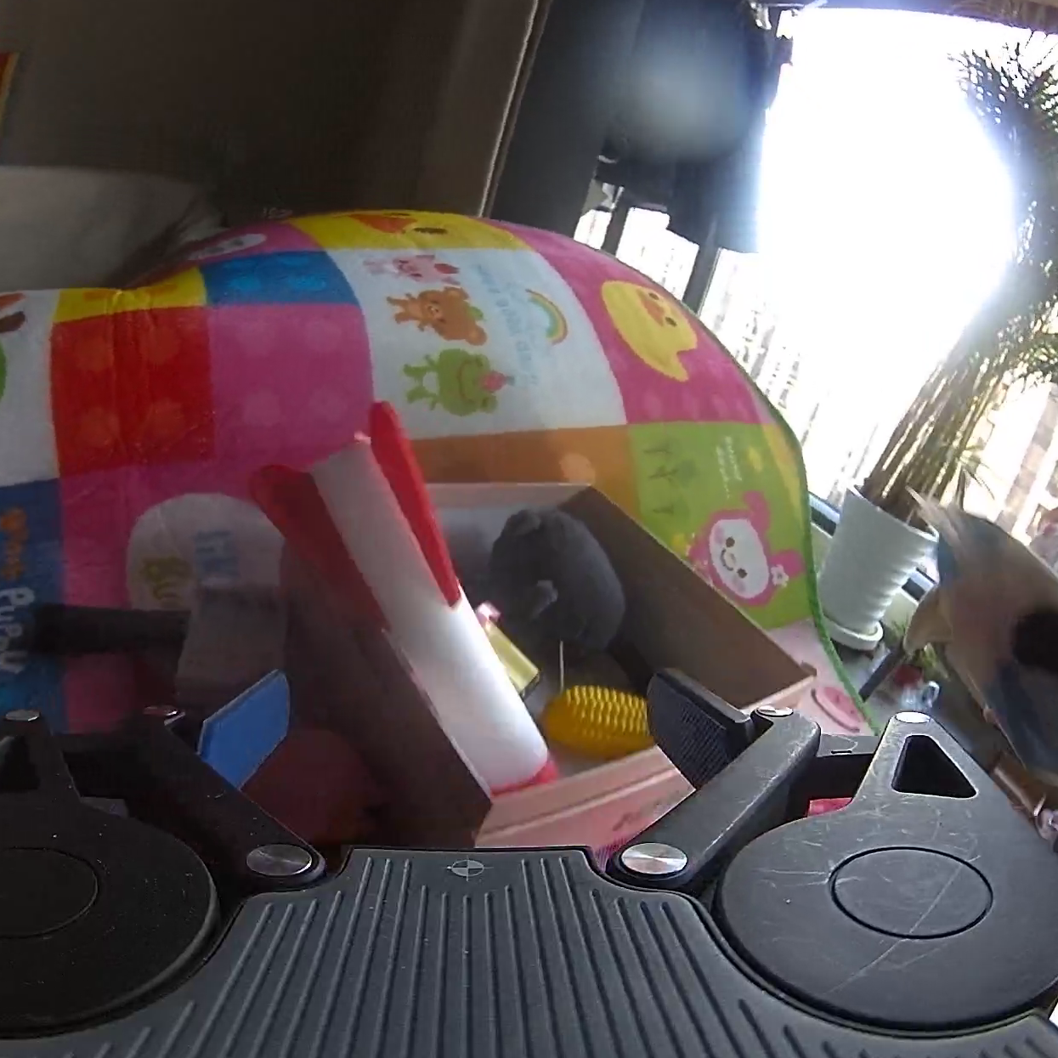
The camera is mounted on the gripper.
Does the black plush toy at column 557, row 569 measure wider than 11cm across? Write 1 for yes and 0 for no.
0
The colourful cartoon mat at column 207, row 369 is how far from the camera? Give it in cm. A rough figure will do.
It's roughly 35cm from the lens.
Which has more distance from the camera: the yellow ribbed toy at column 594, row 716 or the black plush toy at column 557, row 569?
Farther: the black plush toy
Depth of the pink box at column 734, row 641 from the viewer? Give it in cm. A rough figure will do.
Maybe 31cm.
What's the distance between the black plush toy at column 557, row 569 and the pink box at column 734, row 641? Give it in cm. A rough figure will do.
About 10cm apart.
